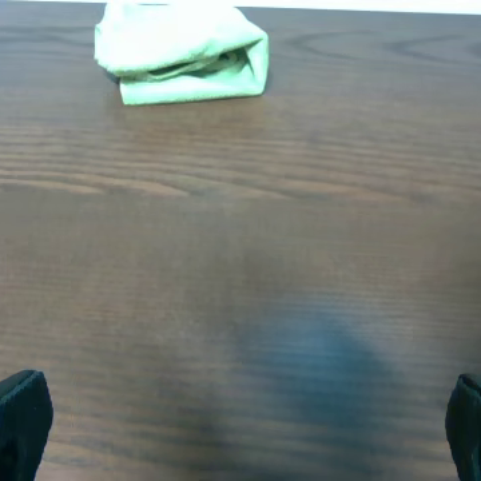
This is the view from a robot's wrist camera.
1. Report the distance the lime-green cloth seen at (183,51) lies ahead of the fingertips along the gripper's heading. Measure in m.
Roughly 0.322 meters.
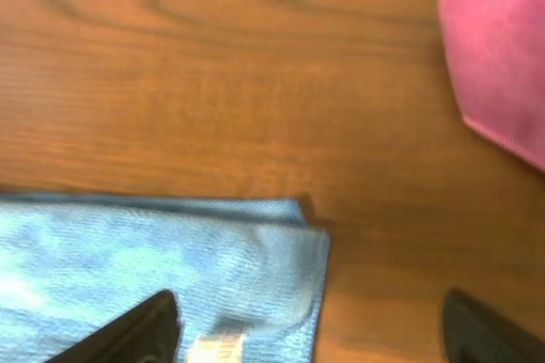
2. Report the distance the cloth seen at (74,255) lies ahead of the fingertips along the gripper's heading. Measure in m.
Roughly 0.079 meters.
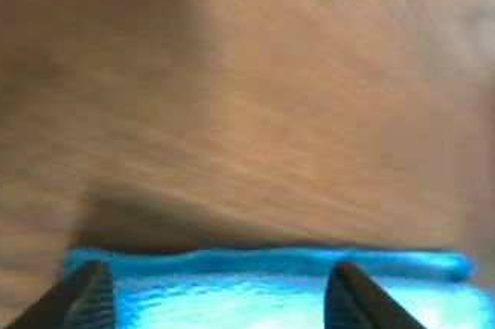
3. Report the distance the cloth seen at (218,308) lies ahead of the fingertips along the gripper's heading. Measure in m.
Roughly 0.050 meters.
